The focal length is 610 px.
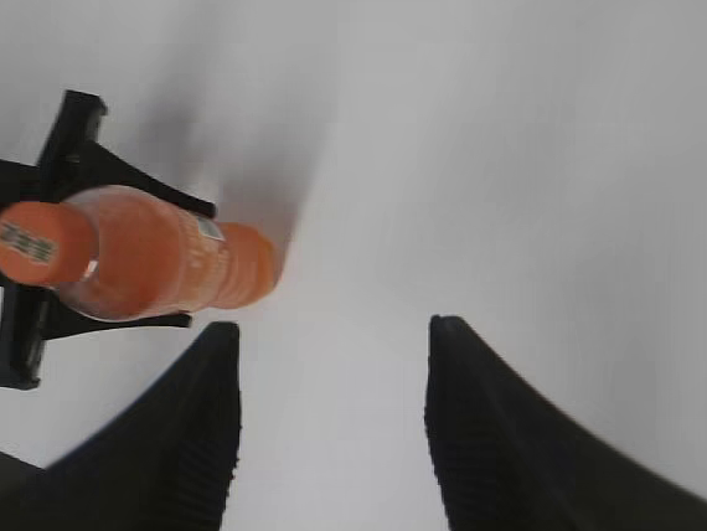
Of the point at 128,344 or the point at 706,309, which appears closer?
the point at 706,309

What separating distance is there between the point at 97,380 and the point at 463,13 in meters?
0.38

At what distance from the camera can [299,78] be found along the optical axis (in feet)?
1.45

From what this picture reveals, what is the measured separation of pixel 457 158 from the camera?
1.396 feet

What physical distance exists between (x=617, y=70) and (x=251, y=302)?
0.29 meters

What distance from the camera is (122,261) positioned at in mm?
244

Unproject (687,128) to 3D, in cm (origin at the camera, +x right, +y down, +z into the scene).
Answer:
(22.0, -9.1, 40.6)

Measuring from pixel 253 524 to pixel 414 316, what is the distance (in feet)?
0.60

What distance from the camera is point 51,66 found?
0.47 metres

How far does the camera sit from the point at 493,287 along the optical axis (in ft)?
1.38

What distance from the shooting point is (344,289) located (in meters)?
0.43

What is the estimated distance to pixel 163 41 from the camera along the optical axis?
45.9cm

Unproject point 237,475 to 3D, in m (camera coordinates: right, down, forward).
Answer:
(-0.082, 0.149, 0.439)

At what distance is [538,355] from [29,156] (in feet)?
1.34

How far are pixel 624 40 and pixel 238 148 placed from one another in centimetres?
27.8

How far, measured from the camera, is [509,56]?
16.66 inches

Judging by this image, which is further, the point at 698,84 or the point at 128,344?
the point at 128,344

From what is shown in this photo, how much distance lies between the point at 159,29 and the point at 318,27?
124 mm

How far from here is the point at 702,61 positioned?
1.331 ft

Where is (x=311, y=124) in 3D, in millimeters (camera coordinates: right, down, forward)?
(-30, -103, 441)
